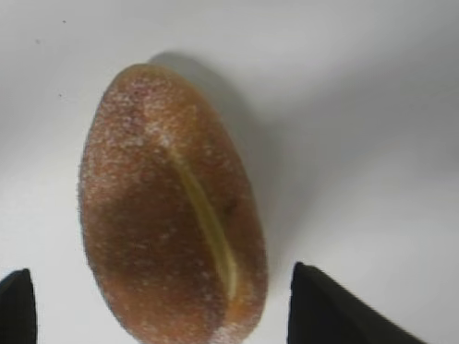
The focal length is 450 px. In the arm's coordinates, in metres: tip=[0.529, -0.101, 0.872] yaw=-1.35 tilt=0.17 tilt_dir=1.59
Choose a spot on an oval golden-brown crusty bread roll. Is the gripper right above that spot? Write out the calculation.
Oval golden-brown crusty bread roll: pixel (175, 243)
Going straight down, the gripper lands at: (170, 262)
Error right in the image ≈ 0.000 m
Error up in the image ≈ 0.006 m
Image right, in the arm's axes = (cos(yaw), sin(yaw)) = (cos(-1.35), sin(-1.35)) = (0.219, -0.976)
Image up, in the arm's axes = (-sin(yaw), cos(yaw)) = (0.976, 0.219)
Move = error right × image right + error up × image up = 0.000 × (0.219, -0.976) + 0.006 × (0.976, 0.219) = (0.006, 0.001) m
New position = tip + move = (0.529, -0.101) + (0.006, 0.001) = (0.535, -0.100) m
Distance to move = √(0.006² + 0.001²) = 0.006 m
Lined up (within 0.02 m)? 0.006 < 0.02, so yes
